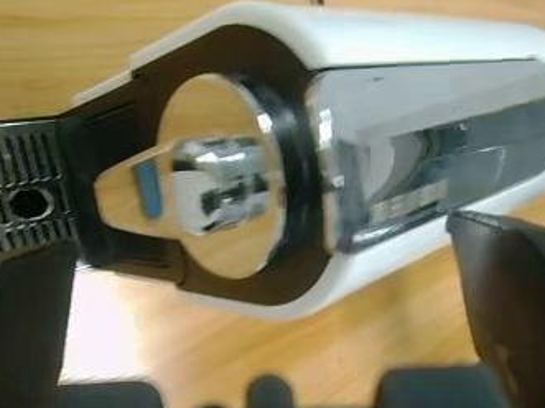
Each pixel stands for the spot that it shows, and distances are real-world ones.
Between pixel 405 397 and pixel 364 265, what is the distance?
0.102 metres

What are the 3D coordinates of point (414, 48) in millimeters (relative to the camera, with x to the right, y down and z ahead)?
(46, -50, 169)

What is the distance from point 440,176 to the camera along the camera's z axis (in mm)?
173

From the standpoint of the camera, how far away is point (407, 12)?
0.559m

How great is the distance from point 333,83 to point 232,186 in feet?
0.132

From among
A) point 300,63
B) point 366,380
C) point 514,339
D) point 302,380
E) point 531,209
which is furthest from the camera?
point 531,209

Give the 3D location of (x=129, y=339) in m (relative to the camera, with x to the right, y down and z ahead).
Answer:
(-0.097, 0.091, 0.317)

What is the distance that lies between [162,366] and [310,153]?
0.800 ft

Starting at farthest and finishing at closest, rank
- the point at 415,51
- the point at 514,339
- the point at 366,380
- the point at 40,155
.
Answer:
the point at 366,380, the point at 40,155, the point at 415,51, the point at 514,339

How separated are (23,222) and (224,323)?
177 mm

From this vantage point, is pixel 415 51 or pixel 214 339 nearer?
pixel 415 51

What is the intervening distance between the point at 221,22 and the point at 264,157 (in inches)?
1.79

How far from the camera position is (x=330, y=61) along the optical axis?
14.3 centimetres

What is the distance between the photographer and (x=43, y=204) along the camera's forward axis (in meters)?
0.257

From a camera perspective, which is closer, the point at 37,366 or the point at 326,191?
the point at 37,366

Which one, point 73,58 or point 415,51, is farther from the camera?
point 73,58

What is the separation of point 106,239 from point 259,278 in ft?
0.385

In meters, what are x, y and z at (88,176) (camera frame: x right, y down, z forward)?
(-0.095, -0.014, 0.251)

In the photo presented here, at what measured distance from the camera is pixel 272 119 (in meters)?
0.146

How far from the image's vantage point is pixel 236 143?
14.5cm

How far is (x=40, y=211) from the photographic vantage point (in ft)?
0.840

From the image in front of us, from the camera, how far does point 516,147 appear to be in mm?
210

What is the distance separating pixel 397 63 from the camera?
0.529 feet
